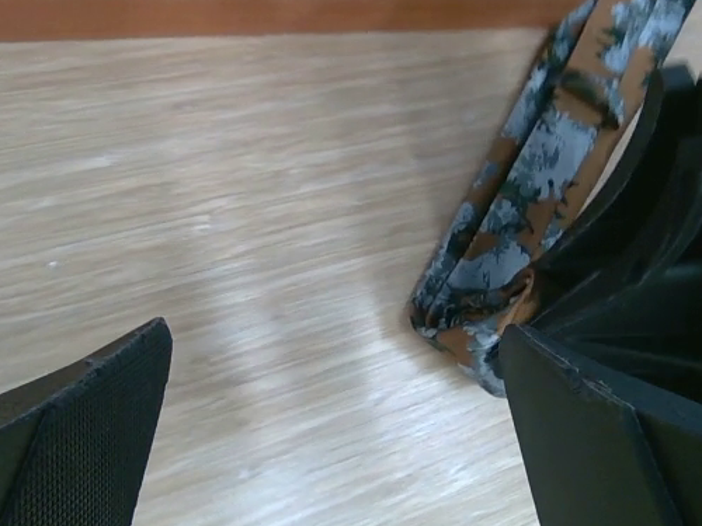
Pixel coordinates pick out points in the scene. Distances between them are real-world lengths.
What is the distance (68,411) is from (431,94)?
0.784 ft

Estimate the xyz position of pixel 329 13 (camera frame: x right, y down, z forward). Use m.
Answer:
(-0.010, -0.115, 0.254)

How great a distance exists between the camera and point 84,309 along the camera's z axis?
22.4 centimetres

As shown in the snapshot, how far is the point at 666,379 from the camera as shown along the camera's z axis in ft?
0.633

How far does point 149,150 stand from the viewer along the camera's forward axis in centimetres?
24.0

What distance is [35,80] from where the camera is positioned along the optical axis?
0.230 metres

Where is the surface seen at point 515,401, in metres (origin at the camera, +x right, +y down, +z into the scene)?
(0.042, 0.036, 0.140)

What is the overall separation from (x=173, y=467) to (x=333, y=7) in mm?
211

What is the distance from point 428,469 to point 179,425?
11.5 cm

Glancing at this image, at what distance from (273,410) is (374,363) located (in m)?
0.051

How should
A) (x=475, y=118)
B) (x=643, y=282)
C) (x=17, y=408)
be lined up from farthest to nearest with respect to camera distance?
1. (x=475, y=118)
2. (x=643, y=282)
3. (x=17, y=408)

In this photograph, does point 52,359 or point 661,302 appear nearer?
point 661,302

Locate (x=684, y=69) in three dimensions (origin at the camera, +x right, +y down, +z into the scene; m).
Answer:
(0.109, -0.063, 0.179)

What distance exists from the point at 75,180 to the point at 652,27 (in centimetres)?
31.2

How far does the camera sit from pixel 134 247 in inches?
9.16

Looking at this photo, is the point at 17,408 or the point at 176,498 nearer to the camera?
the point at 17,408

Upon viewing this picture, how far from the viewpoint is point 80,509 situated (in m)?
0.098

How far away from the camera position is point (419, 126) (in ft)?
0.918

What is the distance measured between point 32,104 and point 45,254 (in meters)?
0.064

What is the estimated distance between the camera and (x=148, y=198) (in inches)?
9.34

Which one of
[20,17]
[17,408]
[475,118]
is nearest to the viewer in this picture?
[17,408]

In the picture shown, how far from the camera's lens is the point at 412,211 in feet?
0.894

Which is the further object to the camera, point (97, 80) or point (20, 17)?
point (97, 80)
